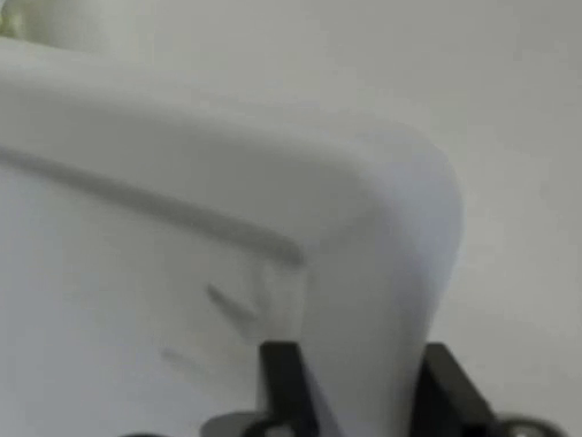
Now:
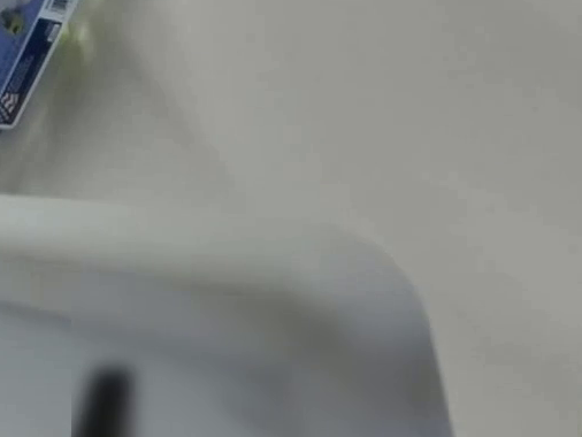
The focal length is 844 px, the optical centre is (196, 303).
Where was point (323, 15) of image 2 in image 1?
[225, 24]
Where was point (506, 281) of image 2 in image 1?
hidden
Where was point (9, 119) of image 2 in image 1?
out of view
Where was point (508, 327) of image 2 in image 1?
hidden
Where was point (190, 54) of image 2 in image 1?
[109, 51]
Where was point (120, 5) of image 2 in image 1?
out of view
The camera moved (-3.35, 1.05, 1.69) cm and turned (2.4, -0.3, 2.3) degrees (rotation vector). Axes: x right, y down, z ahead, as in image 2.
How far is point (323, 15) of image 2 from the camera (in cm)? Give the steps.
In image 1: (225, 24)
Lens distortion: small
Without the rotation = (225, 24) rotated by (-2.4, 0.3, -2.3) degrees = (219, 62)
Parallax in x = 219 - 323 = -104 px
Pixels from centre = 219 - 196 = 23 px
Depth = (focal length × move right - pixels from centre × move ahead) / parallax = (844 × (-3.35) - 23 × 1.69) / (-104) = (-2827.4 - 38.87) / (-104) = -2866.27 / (-104) = 27.6 cm
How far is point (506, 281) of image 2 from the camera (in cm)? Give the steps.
In image 1: hidden, so can't triangulate
Depth by eye ≈ 23.3 cm
